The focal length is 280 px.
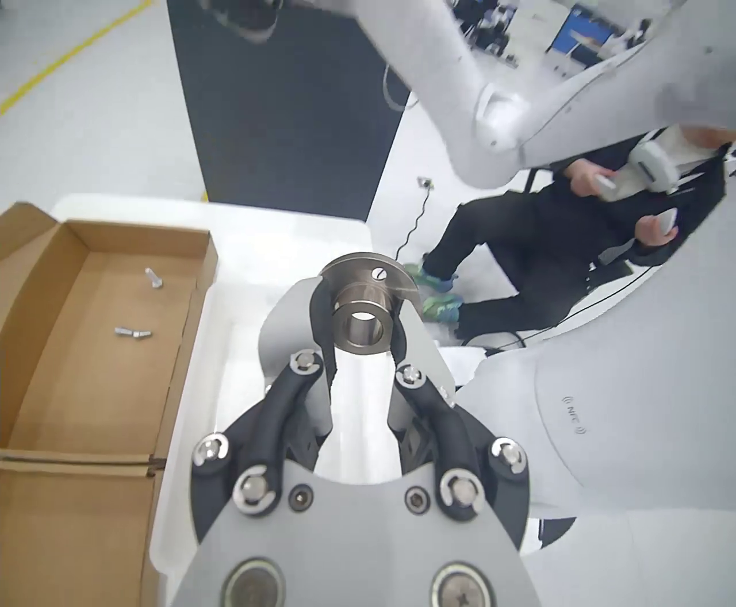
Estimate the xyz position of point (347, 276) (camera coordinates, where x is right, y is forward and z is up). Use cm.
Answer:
(-0.6, 13.4, 1.5)

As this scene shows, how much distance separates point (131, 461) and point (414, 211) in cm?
184.7

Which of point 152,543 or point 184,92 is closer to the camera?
point 152,543

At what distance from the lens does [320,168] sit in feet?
3.714

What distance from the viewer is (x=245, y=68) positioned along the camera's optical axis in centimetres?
80.8

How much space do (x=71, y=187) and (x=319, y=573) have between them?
2.067 meters

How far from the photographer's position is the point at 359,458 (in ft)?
1.222

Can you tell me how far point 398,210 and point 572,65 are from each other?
18.988 feet

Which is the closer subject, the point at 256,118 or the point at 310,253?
the point at 310,253

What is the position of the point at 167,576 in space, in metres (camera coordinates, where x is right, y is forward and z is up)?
(-0.206, 0.266, -0.290)

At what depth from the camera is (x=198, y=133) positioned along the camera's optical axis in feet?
3.209

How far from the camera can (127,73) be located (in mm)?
1915

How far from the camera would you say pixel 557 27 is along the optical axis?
4419 mm

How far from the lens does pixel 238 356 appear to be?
40.3 centimetres

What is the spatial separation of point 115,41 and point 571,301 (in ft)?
12.864

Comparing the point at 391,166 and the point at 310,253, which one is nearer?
the point at 310,253

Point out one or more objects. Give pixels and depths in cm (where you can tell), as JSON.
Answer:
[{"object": "seated person", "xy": [551, 253], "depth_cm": 99.2}, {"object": "bushing", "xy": [363, 322]}]

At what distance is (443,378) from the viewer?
94mm
